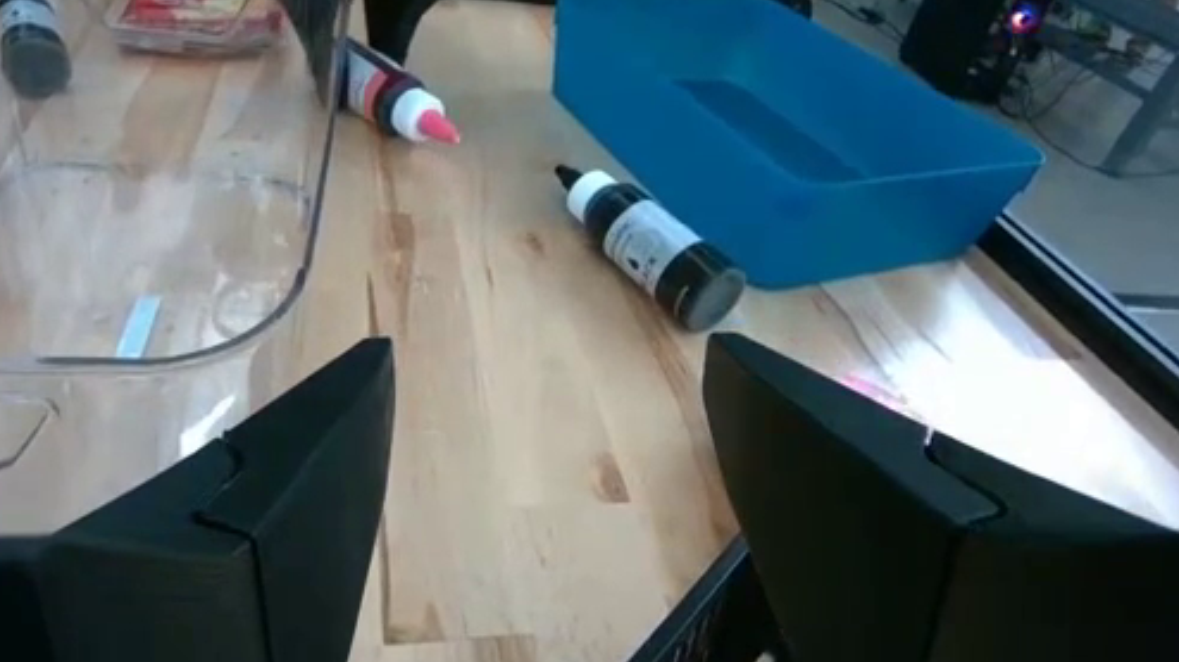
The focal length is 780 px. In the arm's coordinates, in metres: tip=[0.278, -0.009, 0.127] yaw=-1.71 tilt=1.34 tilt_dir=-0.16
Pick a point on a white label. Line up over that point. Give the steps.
White label: pixel (649, 236)
Going straight down, the gripper lands: below the image
Offset right in the image ≈ 0.072 m
Offset up in the image ≈ 0.218 m
Image right, in the arm's axes = (cos(yaw), sin(yaw)) = (cos(-1.71), sin(-1.71)) = (-0.139, -0.990)
Image up, in the arm's axes = (-sin(yaw), cos(yaw)) = (0.990, -0.139)
Move = offset right · image right + offset up · image up = 0.072 · (-0.139, -0.990) + 0.218 · (0.990, -0.139) = (0.206, -0.102) m
Goal = tip + move = (0.278, -0.009) + (0.206, -0.102) = (0.484, -0.111) m
Distance to move = √(0.206² + (-0.102)²) = 0.230 m
Lined up to begin with (within 0.02 m)? 0.230 ≥ 0.02, so no
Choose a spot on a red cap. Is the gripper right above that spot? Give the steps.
Red cap: pixel (437, 129)
Going straight down, the gripper lands: below the image
Offset right in the image ≈ -0.031 m
Offset up in the image ≈ 0.309 m
Image right, in the arm's axes = (cos(yaw), sin(yaw)) = (cos(-1.71), sin(-1.71)) = (-0.139, -0.990)
Image up, in the arm's axes = (-sin(yaw), cos(yaw)) = (0.990, -0.139)
Move = offset right · image right + offset up · image up = -0.031 · (-0.139, -0.990) + 0.309 · (0.990, -0.139) = (0.310, -0.012) m
Goal = tip + move = (0.278, -0.009) + (0.310, -0.012) = (0.588, -0.021) m
Distance to move = √(0.310² + (-0.012)²) = 0.310 m
Lined up (within 0.02 m)? 0.310 ≥ 0.02, so no
